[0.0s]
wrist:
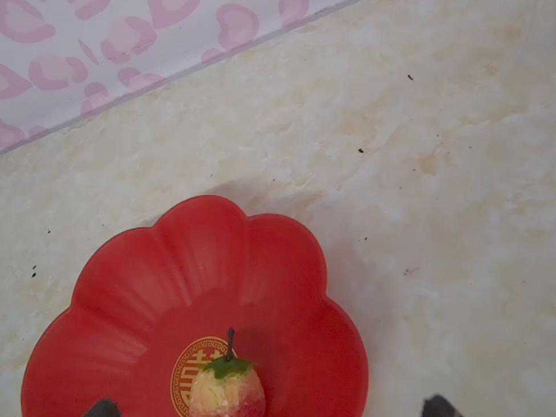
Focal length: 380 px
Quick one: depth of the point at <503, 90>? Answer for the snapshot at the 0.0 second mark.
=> 13.8 in
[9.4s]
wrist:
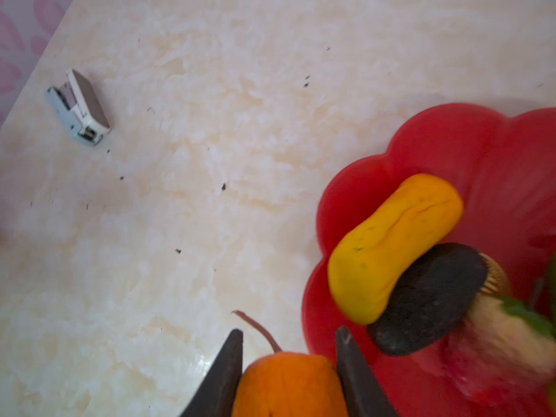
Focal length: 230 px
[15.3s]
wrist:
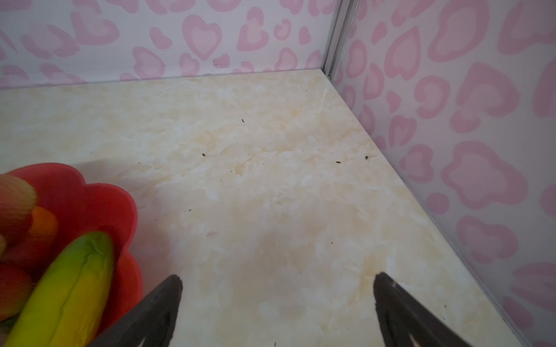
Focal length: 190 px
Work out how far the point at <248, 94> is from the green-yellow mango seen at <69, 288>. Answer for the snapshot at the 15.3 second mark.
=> 13.7 in
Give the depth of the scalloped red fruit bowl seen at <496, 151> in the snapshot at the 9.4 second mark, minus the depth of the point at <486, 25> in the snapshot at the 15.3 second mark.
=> -2.5 in
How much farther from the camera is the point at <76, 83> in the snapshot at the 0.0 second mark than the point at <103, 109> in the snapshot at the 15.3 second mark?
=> 7.5 in
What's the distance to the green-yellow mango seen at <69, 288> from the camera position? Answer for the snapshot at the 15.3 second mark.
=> 5.7 in
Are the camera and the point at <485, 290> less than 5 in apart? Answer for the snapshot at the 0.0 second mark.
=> no
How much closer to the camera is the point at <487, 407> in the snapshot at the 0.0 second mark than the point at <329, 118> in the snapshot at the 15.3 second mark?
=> 5.0 in
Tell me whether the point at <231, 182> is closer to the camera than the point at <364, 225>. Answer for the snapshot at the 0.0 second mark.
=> no
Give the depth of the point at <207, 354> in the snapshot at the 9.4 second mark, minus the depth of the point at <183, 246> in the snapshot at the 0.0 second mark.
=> -4.1 in
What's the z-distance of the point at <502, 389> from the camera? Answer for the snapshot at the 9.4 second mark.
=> 5.6 in
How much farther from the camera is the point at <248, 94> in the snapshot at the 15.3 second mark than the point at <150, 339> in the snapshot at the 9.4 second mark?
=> 5.8 in
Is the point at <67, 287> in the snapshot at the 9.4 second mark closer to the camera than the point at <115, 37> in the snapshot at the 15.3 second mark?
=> yes
